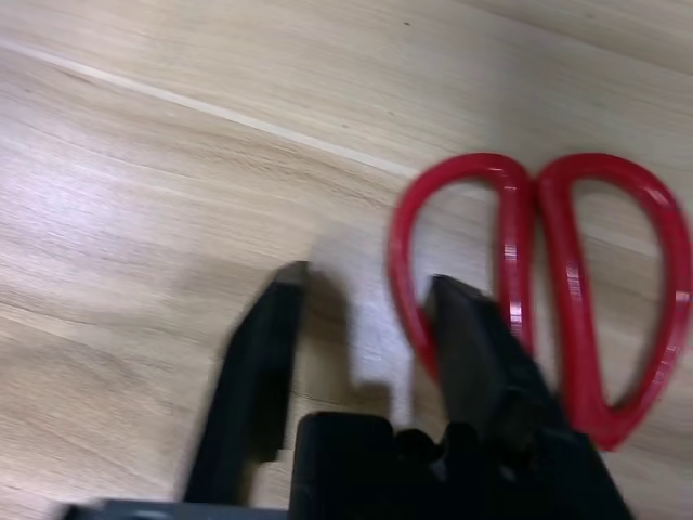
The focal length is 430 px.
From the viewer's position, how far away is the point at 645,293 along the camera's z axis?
133mm

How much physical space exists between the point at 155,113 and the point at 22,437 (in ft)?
0.359

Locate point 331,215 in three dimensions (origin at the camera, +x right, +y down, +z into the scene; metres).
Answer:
(-0.004, -0.016, 0.136)

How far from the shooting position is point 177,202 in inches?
5.39

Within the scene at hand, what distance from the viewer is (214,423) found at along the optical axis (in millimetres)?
68

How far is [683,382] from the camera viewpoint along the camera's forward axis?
0.130 meters

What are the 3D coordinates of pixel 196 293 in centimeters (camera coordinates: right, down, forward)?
(-4.6, 0.9, 13.4)

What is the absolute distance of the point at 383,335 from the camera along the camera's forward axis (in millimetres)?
133

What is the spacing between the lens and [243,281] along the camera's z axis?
134mm

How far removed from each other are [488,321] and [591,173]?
72mm

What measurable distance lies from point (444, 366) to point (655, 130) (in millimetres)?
106

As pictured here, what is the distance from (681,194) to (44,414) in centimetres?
21.0

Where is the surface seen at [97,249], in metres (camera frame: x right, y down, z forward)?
(-0.078, -0.005, 0.136)

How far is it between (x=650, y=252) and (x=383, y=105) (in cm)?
9.8

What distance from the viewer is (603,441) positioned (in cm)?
12.2

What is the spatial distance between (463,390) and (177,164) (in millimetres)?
110

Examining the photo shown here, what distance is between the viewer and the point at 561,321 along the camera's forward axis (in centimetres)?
13.0

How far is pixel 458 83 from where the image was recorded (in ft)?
0.455
